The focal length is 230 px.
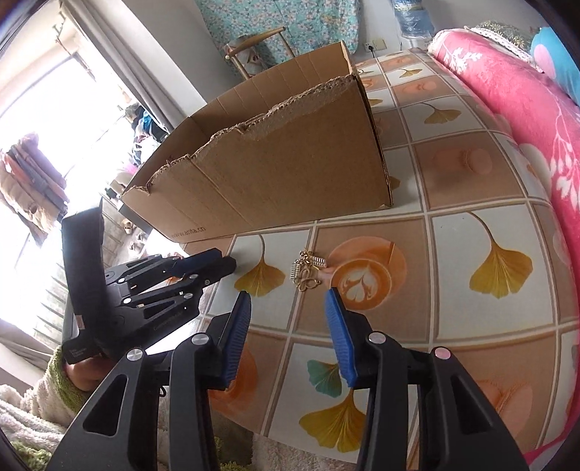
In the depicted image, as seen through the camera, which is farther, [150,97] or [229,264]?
[150,97]

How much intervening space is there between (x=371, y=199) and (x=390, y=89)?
26.5 cm

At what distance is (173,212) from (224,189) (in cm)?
8.6

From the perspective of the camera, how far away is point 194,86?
4.055 ft

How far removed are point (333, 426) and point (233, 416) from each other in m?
0.074

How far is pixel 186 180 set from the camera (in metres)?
0.177

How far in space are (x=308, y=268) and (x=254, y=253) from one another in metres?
0.061

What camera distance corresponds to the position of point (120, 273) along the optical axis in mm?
166

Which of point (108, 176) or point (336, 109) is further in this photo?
point (108, 176)

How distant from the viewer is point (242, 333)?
0.095 m

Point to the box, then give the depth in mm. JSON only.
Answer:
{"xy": [274, 171], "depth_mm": 158}

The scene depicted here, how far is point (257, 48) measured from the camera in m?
1.324

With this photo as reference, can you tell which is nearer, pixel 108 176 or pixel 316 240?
pixel 316 240

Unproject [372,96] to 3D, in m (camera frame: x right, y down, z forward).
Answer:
(0.135, -0.228, 0.302)

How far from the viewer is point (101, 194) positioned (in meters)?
1.727

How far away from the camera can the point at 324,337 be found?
135 millimetres

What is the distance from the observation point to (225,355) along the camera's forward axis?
0.236 ft

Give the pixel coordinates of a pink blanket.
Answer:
(518,93)

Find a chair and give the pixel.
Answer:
(251, 43)

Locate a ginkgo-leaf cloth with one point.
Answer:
[485,226]

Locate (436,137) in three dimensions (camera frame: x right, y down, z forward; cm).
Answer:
(15.0, -10.2, 18.2)
